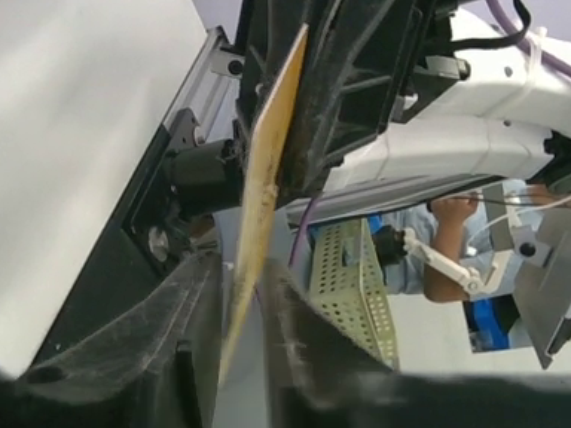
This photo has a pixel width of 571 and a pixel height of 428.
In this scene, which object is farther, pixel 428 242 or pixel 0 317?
pixel 428 242

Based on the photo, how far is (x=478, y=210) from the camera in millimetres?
955

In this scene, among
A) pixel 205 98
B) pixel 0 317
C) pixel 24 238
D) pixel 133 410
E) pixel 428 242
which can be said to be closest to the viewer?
pixel 133 410

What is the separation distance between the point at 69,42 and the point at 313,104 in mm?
320

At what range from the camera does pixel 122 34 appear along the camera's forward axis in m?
0.507

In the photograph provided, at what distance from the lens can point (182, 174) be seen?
1.656 feet

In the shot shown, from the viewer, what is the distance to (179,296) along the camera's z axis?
0.357ft

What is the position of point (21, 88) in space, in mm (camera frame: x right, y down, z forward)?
(-169, -80, 362)

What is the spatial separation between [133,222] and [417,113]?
22.4 cm

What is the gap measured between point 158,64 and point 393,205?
0.386 metres

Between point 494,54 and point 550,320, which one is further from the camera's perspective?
point 550,320

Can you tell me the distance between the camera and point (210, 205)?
51.3 cm

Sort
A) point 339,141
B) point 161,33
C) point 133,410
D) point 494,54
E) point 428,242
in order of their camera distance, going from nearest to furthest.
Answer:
1. point 133,410
2. point 339,141
3. point 494,54
4. point 161,33
5. point 428,242

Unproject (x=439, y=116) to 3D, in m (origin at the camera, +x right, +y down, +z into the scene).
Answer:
(0.120, -0.076, 0.458)

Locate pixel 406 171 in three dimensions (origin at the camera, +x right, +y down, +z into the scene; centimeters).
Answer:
(9.9, -3.5, 48.2)

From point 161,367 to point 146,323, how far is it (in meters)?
0.013

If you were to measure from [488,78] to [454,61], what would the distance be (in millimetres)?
31

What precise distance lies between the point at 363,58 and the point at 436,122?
266 millimetres

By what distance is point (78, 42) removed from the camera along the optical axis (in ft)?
1.428

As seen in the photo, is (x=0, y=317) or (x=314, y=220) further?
(x=314, y=220)

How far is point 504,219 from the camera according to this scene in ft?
2.960

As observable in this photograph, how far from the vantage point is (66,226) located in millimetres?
377

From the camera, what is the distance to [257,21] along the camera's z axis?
0.703ft
